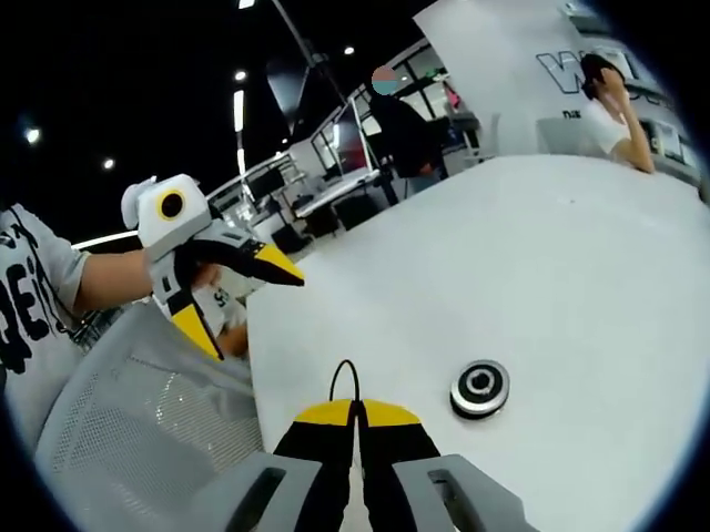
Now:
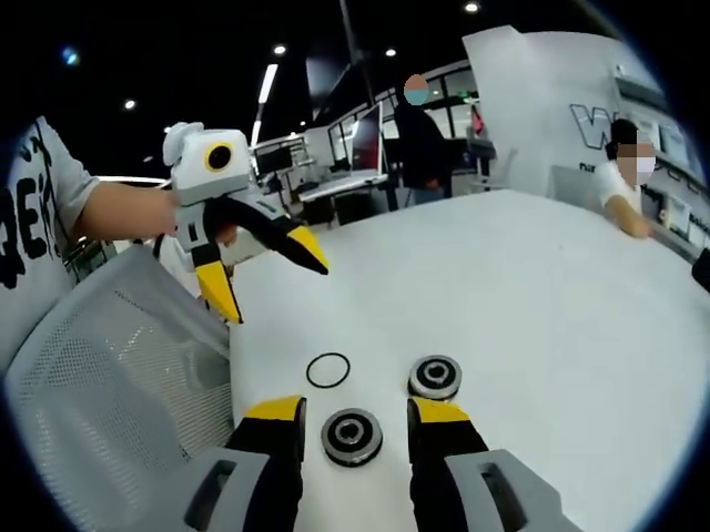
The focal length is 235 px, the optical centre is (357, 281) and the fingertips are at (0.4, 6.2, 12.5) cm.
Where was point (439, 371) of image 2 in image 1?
[484, 380]
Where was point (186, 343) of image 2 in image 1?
[207, 391]
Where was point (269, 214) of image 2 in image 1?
[234, 243]
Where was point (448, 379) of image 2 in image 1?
[495, 389]
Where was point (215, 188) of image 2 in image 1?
[179, 236]
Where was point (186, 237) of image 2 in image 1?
[162, 290]
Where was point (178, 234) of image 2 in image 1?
[155, 289]
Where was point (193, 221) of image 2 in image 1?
[166, 272]
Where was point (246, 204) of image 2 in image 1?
[213, 240]
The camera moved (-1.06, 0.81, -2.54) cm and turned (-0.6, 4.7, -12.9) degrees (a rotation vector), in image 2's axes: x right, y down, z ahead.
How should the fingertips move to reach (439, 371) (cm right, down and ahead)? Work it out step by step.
Match in image 1: (484, 380)
Lens distortion: too large to triangulate
Depth by eye ≈ 16.6 cm
Right of the camera ≈ 6.4 cm
Down from the camera ≈ 7.1 cm
Offset = (right, down, depth) - fingertips = (6.4, 7.1, 16.6) - (0.4, 6.2, 12.5) = (6.0, 0.9, 4.1) cm
Between the fingers? no
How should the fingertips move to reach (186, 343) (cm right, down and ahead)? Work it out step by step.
Match in image 1: (207, 391)
Lens distortion: too large to triangulate
Depth by eye ≈ 22.0 cm
Right of the camera ≈ -20.4 cm
Down from the camera ≈ 7.4 cm
Offset = (right, down, depth) - fingertips = (-20.4, 7.4, 22.0) - (0.4, 6.2, 12.5) = (-20.8, 1.2, 9.5) cm
Between the fingers? no
